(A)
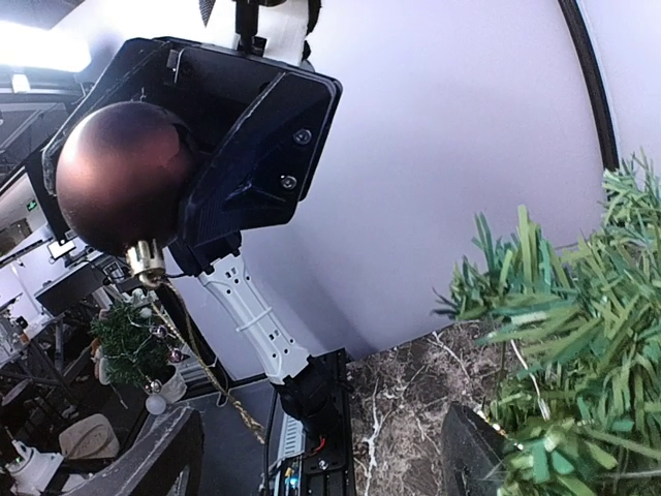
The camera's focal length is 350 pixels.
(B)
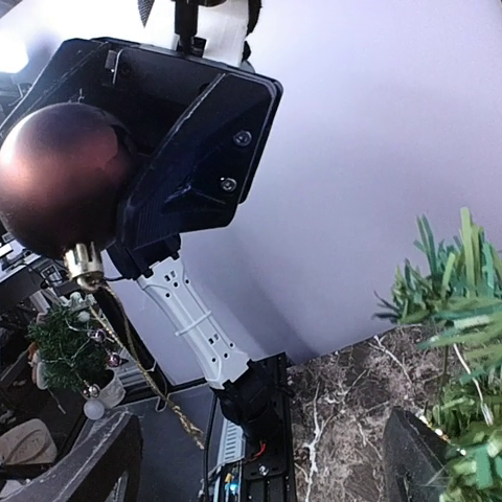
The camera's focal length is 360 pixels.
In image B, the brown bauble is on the left.
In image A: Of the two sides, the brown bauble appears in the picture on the left.
